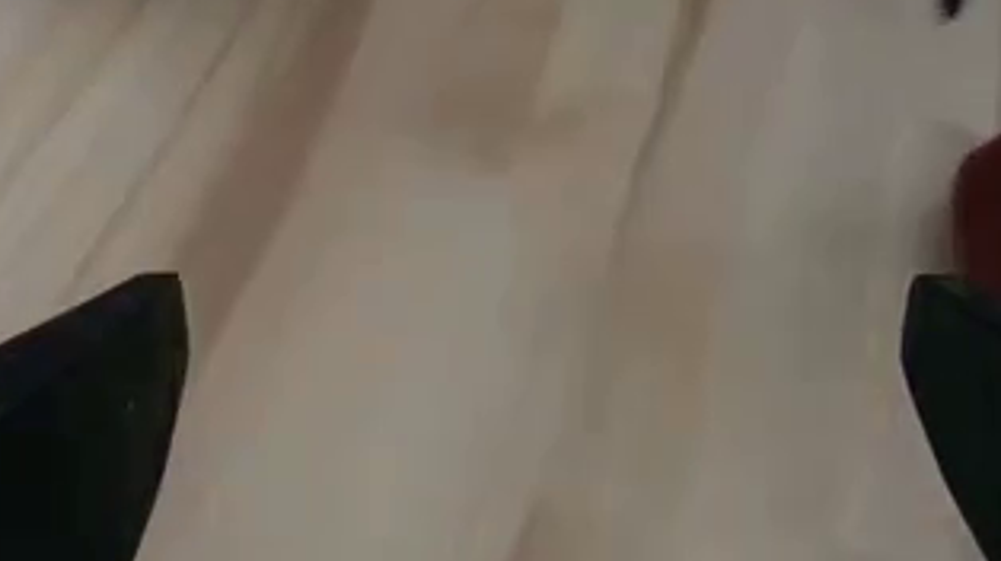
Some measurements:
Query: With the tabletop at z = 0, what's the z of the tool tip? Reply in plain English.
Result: To bring its tips level with the tabletop, the hand must descend 21.6 centimeters.
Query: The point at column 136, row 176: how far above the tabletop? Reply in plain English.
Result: The point at column 136, row 176 is 0.0 centimeters above the tabletop.
